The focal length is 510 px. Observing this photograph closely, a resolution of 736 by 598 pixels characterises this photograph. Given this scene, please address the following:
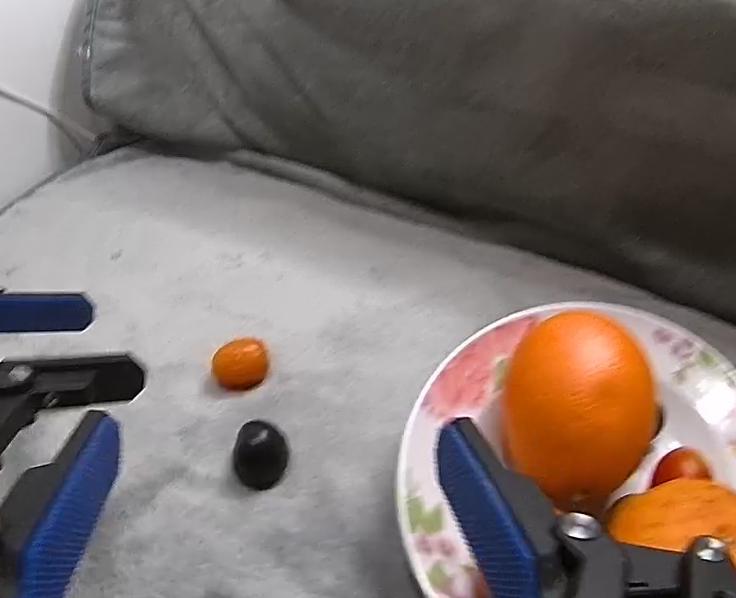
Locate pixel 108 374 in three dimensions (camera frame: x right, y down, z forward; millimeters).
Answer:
(-90, 27, 159)

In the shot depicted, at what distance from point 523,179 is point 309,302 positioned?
146 mm

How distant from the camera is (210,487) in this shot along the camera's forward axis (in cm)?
20.0

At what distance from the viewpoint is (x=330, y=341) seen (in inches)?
10.44

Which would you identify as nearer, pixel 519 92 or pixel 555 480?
pixel 555 480

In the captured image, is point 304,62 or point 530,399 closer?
point 530,399

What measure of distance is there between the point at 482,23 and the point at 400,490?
230mm

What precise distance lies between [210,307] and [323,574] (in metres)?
0.172

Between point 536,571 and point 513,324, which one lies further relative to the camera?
point 513,324

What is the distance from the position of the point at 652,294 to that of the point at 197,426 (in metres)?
0.276

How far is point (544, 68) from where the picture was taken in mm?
239

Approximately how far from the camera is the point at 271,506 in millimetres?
195

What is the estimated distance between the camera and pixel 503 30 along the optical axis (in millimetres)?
237

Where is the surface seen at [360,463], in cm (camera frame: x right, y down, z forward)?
(-0.2, 7.1, 21.2)

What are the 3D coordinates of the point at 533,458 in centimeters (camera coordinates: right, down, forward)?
(6.2, 5.7, 17.3)

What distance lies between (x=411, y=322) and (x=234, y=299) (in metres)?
0.104

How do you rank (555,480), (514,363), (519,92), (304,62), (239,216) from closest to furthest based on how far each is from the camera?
(555,480) → (514,363) → (519,92) → (304,62) → (239,216)

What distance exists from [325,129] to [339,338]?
162mm

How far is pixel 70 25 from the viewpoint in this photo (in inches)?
15.22

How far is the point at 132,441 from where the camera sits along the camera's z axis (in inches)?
8.51

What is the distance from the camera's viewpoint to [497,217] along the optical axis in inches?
12.81

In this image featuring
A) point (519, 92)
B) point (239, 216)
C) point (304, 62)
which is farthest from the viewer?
point (239, 216)

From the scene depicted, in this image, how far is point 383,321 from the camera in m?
0.276
